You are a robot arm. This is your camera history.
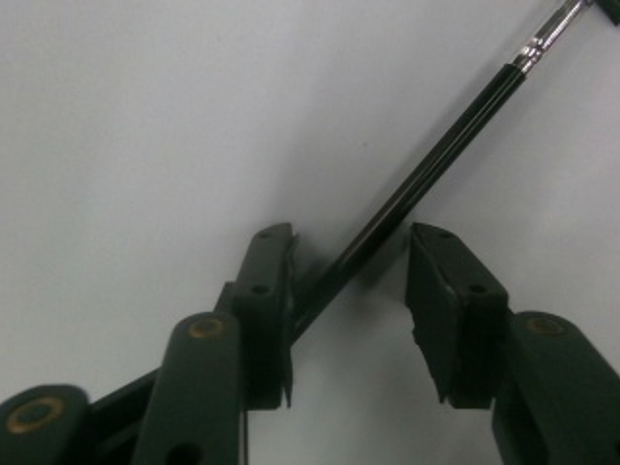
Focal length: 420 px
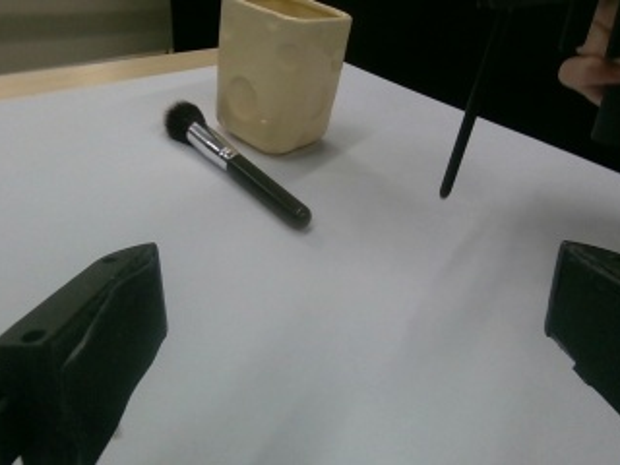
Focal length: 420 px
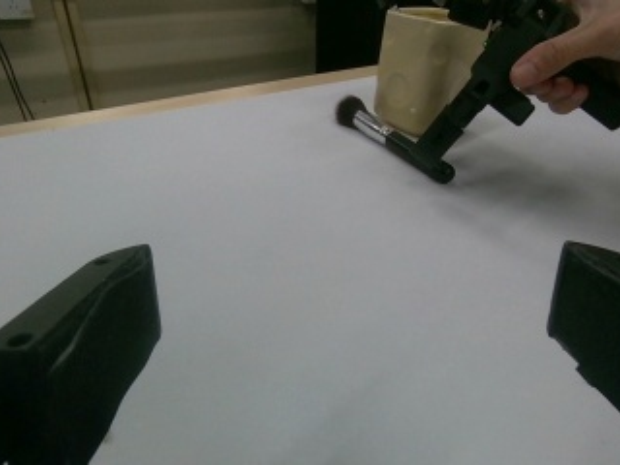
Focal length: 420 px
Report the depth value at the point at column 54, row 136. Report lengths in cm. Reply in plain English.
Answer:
Close to 38.3 cm.
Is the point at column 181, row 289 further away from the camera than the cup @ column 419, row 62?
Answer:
No.
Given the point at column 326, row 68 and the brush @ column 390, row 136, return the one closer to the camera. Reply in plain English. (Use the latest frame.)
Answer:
The brush @ column 390, row 136, I think.
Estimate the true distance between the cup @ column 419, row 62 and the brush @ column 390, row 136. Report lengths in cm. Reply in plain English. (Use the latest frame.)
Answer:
Looks like 7.4 cm.
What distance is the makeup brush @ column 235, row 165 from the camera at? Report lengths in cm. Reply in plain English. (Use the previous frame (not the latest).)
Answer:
Roughly 30.6 cm from the viewpoint.
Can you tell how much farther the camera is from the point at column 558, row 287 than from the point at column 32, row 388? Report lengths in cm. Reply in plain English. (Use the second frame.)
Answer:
By about 3.0 cm.
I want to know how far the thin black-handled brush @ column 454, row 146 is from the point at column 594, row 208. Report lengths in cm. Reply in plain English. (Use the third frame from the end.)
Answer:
It comes to 4.0 cm.
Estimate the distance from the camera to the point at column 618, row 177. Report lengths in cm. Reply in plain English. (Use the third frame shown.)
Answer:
Estimated at 38.6 cm.
